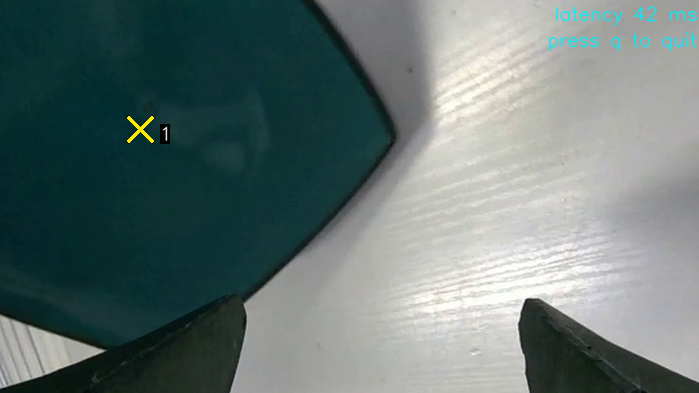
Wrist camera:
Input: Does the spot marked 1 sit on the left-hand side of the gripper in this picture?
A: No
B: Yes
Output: B
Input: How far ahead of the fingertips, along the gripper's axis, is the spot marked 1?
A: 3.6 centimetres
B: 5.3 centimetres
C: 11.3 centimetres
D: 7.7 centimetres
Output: D
